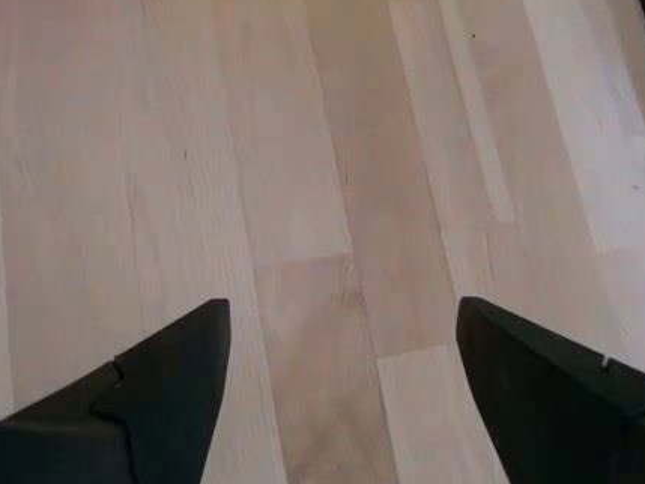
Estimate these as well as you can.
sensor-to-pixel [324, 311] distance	8.4 inches
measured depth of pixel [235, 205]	8.3 inches
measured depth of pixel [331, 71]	9.5 inches
